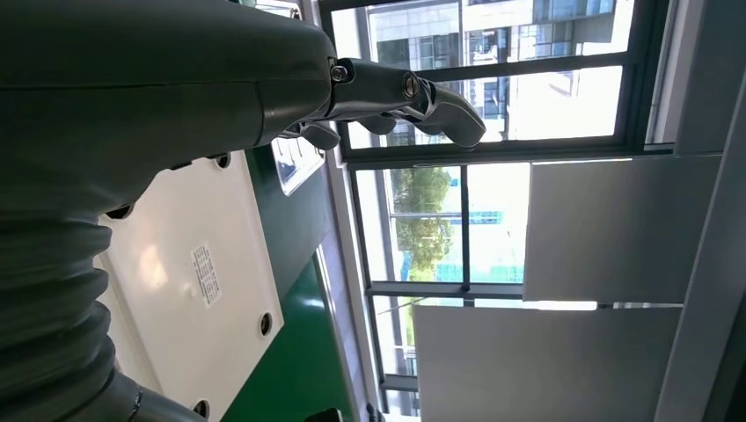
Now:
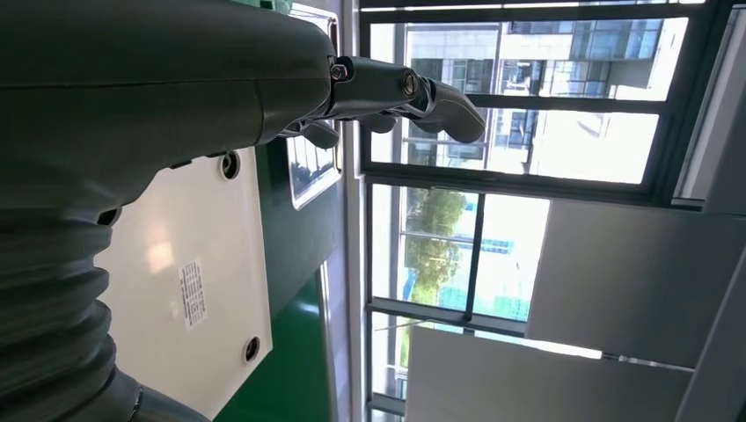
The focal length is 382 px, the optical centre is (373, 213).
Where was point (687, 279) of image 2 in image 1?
[668, 220]
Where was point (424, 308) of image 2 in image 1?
[423, 285]
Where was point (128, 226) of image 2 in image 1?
[142, 216]
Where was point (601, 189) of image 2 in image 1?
[577, 146]
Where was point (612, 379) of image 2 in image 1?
[609, 326]
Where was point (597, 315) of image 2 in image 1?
[589, 267]
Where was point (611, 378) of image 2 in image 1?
[608, 325]
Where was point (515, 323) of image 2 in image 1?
[513, 286]
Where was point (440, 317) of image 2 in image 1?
[439, 292]
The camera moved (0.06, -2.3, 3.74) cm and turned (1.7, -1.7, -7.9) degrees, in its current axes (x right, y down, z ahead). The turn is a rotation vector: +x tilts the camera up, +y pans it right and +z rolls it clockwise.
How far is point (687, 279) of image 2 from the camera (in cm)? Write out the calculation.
In image 1: (668, 220)
Lens distortion: small
Corrected for the turn = (668, 220) rotated by (-1.7, 1.7, 7.9) degrees = (683, 274)
Disparity in y = 274 - 279 = -5 px, too small to triangulate
Depth ≈ 236.1 cm
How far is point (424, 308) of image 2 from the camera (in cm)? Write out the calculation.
In image 1: (423, 285)
Lens distortion: small
Corrected for the turn = (423, 285) rotated by (-1.7, 1.7, 7.9) degrees = (424, 304)
Disparity in y = 304 - 308 = -4 px, too small to triangulate
Depth ≈ 339.0 cm
